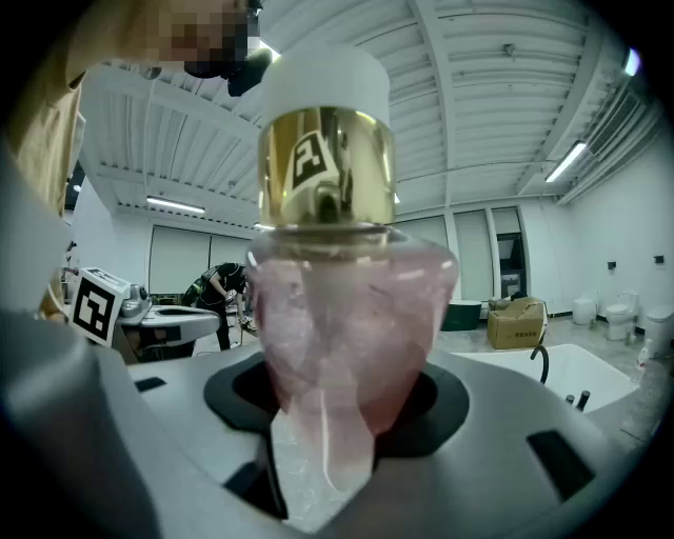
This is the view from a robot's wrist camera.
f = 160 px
I need the actual distance from the point at (226, 162) to the point at (481, 214), not the on-screen one. Round it.
Answer:
17 feet
Can you see whether the point at (480, 264) or the point at (200, 271) is farther from the camera?
Answer:
The point at (200, 271)
Estimate the distance between the camera and the point at (231, 216). Round it.
Answer:
13 feet
The point at (411, 167): less than 3 feet from camera?
Answer:
No
How much farther from the camera is the point at (481, 214) than the point at (226, 162)? Round it.
Answer:
3 feet
